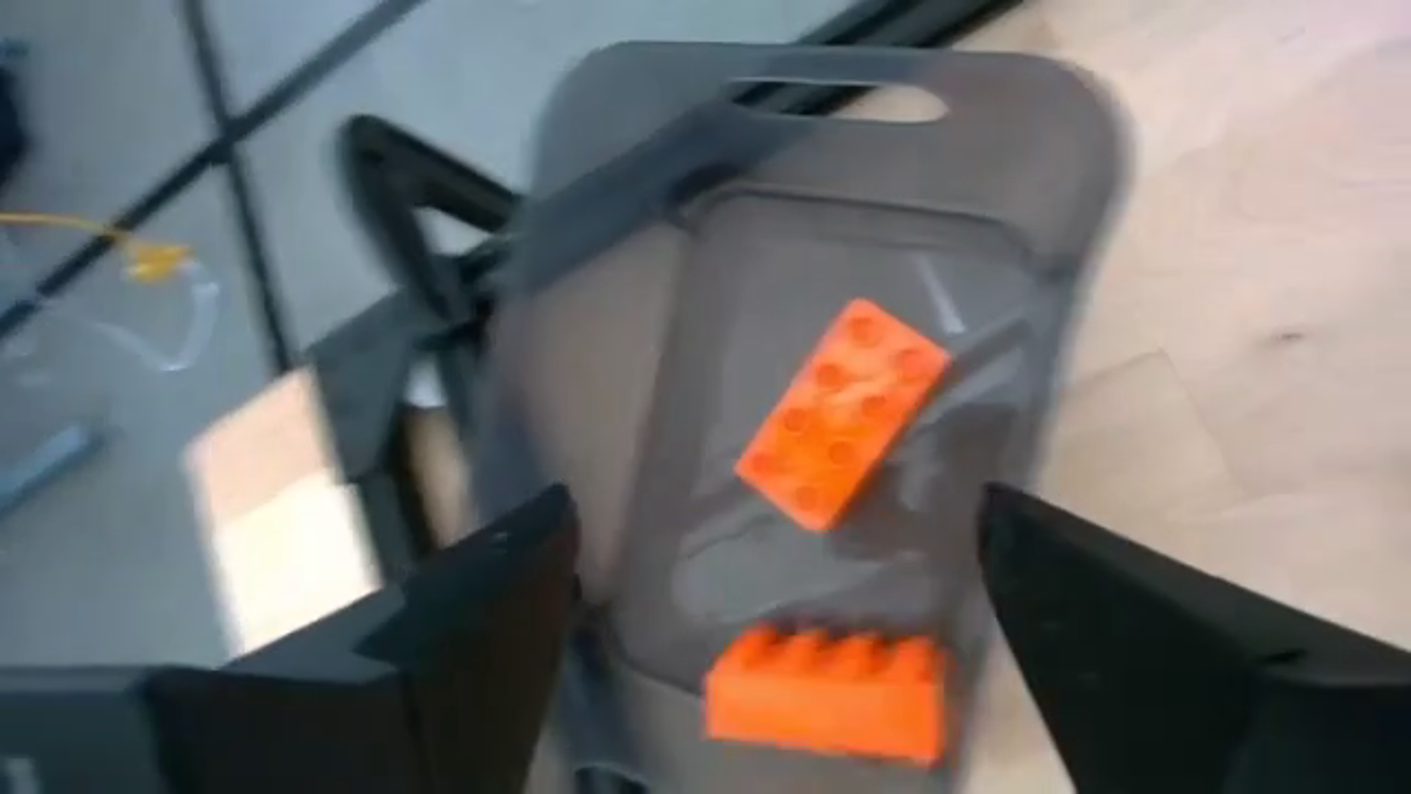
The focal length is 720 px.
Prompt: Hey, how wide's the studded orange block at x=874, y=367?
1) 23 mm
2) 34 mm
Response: 2)

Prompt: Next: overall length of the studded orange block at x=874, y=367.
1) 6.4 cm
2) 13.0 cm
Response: 1)

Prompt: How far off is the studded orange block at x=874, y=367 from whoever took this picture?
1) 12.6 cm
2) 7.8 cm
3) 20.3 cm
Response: 3)

